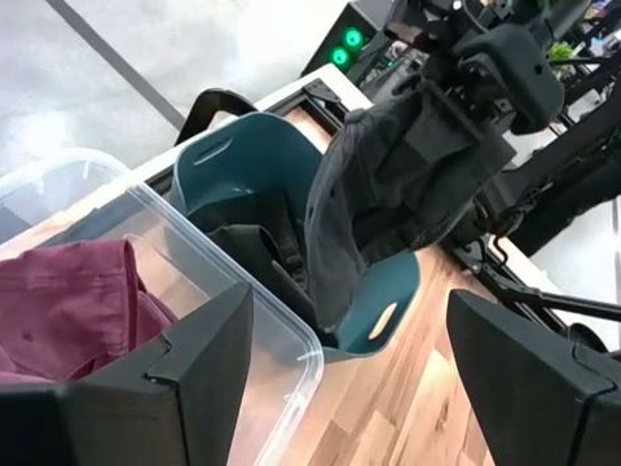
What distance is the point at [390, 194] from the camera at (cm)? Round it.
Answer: 32 cm.
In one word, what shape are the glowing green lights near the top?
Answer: Round
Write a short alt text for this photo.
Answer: A robot arm holds dark fabric over a teal bin, next to a clear container of maroon fabric.
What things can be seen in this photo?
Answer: A clear plastic container with maroon fabric, a teal bin with dark fabric, a black robot arm, gripper fingers and a wood-patterned tabletop are in view.
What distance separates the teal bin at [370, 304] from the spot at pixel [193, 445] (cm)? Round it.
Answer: 47 cm.
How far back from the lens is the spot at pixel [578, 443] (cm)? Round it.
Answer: 6 cm.
